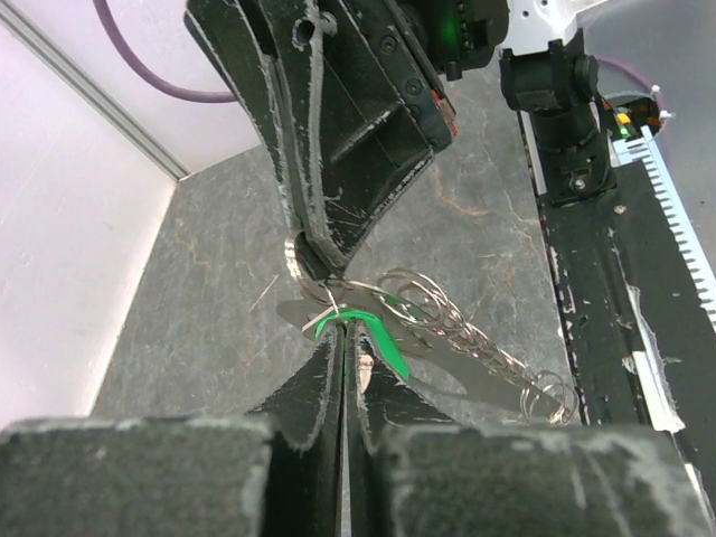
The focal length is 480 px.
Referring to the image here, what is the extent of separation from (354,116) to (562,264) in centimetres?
39.5

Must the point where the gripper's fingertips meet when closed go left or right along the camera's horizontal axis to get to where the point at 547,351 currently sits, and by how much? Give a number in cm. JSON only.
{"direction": "right", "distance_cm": 18.5}

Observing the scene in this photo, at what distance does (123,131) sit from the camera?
977 mm

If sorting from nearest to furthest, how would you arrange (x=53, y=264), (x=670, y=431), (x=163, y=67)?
1. (x=670, y=431)
2. (x=53, y=264)
3. (x=163, y=67)

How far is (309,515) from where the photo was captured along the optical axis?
0.182 ft

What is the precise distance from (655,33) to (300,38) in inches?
25.55

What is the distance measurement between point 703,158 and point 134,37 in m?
0.871

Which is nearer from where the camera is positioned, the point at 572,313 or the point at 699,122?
the point at 572,313

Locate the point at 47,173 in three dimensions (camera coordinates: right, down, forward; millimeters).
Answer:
(-532, -162, 815)

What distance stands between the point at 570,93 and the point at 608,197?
0.118m

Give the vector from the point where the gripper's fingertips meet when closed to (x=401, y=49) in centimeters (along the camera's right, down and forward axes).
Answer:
(2.0, -10.0, 2.9)

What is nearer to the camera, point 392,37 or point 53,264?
point 392,37

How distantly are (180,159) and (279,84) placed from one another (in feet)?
3.225

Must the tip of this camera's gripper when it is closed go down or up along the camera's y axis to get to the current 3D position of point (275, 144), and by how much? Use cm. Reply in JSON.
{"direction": "up", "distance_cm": 5.9}

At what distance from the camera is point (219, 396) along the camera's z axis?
63.7cm

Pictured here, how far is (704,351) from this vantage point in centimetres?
39.8

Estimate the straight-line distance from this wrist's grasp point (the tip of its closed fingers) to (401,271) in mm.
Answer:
429

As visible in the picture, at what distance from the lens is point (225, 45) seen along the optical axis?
17.5 centimetres

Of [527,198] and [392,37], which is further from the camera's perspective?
[527,198]

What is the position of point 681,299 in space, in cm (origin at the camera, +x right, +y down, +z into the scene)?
(28.7, 2.7, 42.8)

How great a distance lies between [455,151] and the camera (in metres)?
0.678

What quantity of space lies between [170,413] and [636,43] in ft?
2.602

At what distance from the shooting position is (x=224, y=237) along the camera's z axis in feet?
2.745

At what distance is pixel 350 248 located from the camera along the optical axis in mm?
142

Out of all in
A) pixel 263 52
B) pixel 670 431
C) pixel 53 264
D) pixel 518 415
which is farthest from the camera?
pixel 53 264

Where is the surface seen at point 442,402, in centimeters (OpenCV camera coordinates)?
(8.4, 13.3, 48.1)

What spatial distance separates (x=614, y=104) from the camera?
58.6 cm
